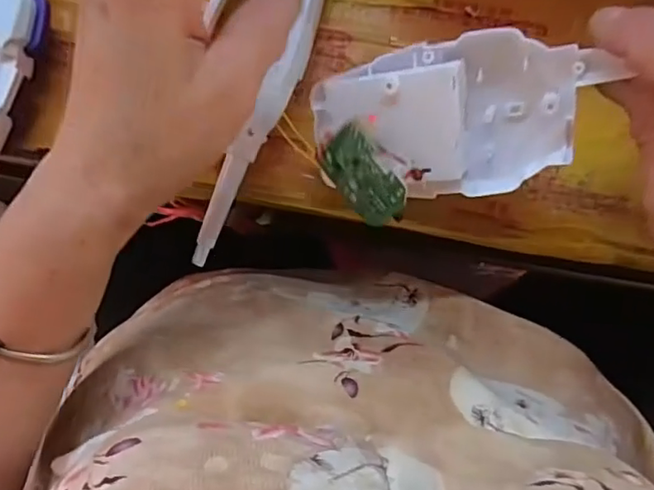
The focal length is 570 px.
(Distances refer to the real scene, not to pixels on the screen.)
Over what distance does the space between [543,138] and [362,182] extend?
3.17 inches

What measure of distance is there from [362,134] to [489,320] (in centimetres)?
13.6

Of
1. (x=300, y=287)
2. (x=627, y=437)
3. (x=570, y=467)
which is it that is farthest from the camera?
(x=300, y=287)

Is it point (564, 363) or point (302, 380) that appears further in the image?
point (564, 363)

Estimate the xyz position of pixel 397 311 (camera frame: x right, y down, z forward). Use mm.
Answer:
(40, 40, 332)

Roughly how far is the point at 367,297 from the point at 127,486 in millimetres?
192

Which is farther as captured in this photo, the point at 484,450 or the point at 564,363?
the point at 564,363

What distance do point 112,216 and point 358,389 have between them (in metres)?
0.132

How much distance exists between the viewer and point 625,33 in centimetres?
22.5

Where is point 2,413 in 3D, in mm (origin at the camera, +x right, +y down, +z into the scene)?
(-153, 80, 254)

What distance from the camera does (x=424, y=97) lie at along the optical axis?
0.829ft

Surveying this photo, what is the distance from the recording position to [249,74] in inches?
8.89

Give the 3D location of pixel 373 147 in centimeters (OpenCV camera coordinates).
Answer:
(1.8, -3.8, 24.7)

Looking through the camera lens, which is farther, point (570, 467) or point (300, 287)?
point (300, 287)

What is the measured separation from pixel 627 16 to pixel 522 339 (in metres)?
0.155

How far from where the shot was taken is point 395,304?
335 mm

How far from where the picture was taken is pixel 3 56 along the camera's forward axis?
0.295m

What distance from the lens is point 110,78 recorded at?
206mm

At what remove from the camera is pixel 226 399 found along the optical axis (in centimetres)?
25.2

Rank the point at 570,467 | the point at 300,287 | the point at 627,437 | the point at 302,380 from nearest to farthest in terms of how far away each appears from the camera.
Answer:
the point at 570,467 < the point at 302,380 < the point at 627,437 < the point at 300,287

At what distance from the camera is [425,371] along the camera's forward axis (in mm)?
278

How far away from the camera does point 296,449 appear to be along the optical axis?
0.198 meters

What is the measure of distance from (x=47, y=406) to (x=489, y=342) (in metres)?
0.233
